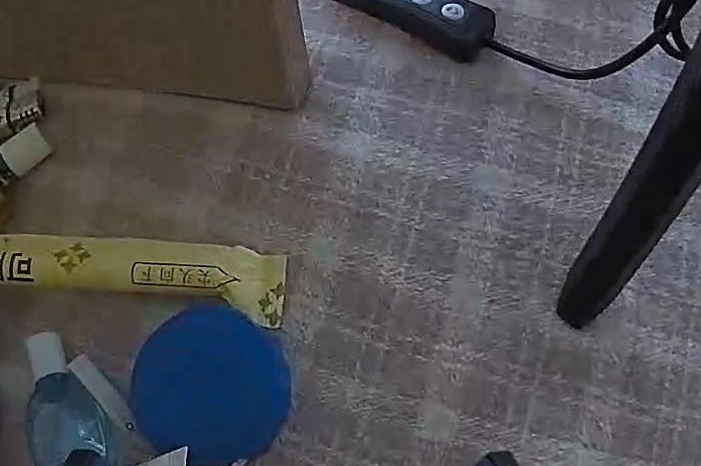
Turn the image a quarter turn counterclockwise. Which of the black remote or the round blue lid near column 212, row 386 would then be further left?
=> the black remote
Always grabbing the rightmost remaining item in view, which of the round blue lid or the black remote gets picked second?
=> the round blue lid
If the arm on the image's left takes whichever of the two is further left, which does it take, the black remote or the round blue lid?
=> the round blue lid
